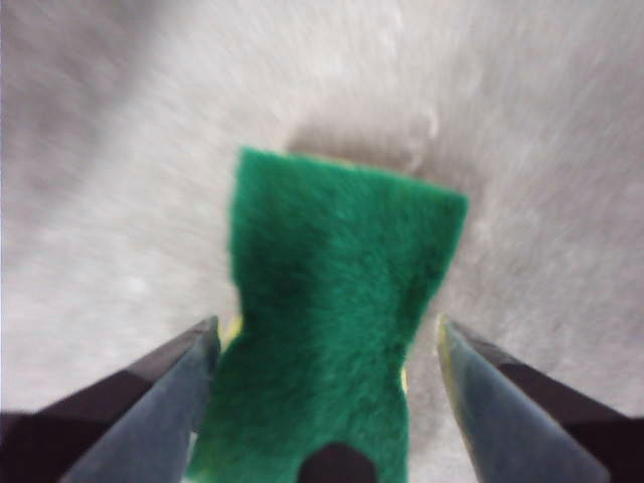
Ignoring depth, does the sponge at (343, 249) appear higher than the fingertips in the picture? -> yes
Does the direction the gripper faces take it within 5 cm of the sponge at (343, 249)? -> yes
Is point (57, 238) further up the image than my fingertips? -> yes
